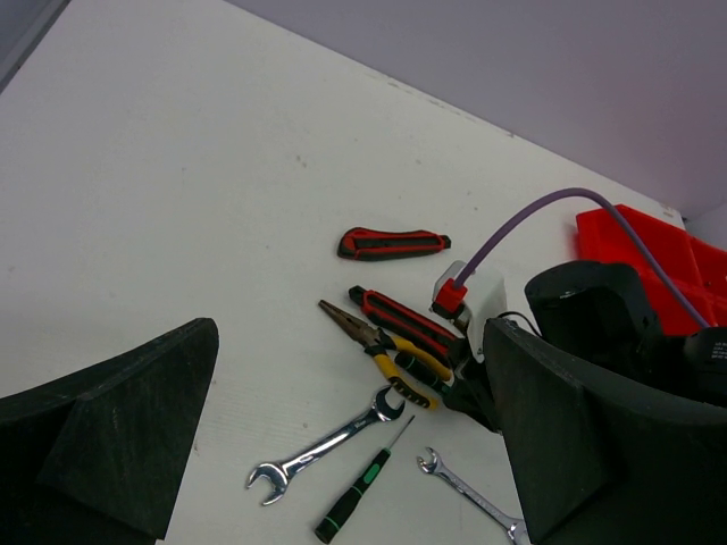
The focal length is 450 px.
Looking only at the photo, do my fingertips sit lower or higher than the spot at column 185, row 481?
higher
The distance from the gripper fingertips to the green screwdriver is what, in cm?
29.4
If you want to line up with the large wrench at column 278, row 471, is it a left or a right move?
left
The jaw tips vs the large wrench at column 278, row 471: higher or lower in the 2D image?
higher
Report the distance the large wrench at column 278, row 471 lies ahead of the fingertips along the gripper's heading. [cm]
3.0
